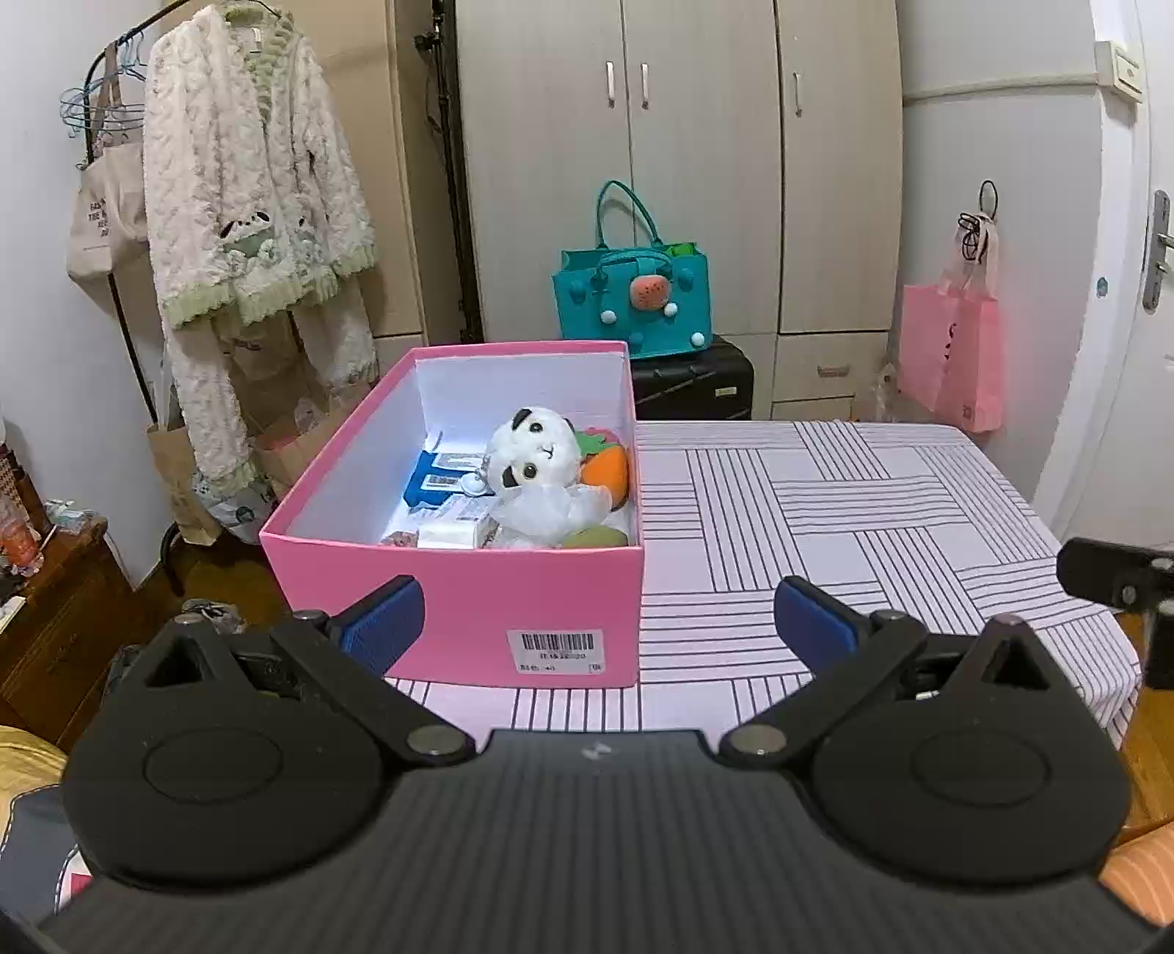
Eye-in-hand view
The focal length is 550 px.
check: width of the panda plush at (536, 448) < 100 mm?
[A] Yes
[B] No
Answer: [A] Yes
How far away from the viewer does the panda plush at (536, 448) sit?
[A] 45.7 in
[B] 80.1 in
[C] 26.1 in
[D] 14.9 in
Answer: [D] 14.9 in
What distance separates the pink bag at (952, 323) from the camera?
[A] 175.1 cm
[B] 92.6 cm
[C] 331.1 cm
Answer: [B] 92.6 cm
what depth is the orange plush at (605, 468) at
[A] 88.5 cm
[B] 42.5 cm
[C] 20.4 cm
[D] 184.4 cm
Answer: [B] 42.5 cm
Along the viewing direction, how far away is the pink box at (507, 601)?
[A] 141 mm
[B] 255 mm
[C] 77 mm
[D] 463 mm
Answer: [B] 255 mm
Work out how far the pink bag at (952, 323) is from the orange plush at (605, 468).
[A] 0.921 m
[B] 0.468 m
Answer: [A] 0.921 m
